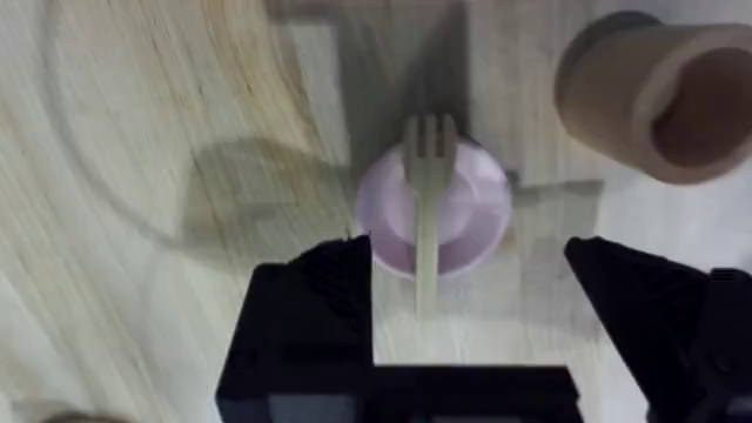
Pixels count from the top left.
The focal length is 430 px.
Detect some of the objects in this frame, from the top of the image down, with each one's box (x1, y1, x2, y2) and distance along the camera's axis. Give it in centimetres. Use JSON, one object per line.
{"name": "brown cup", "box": [556, 21, 752, 184], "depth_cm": 20.0}
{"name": "wooden fork", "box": [403, 115, 457, 317], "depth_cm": 19.5}
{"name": "pink bowl", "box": [355, 140, 512, 278], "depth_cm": 22.4}

